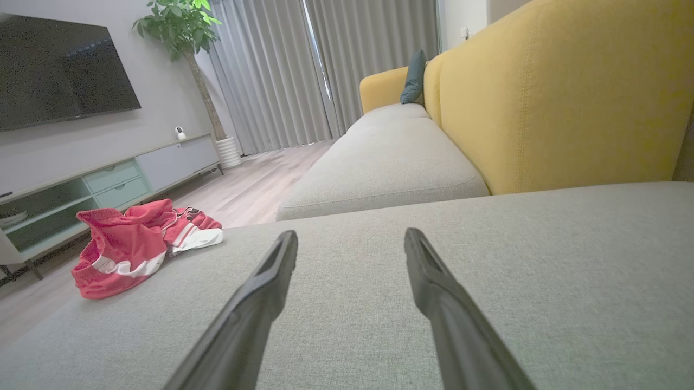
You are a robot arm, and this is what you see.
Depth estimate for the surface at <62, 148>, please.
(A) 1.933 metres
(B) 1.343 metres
A

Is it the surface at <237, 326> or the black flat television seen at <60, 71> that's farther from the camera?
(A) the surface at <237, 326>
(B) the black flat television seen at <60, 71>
B

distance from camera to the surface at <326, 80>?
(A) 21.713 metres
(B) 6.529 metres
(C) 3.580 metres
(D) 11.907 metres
C

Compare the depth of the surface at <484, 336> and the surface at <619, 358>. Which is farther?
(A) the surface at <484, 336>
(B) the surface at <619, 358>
B

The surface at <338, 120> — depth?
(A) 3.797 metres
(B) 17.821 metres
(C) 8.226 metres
A

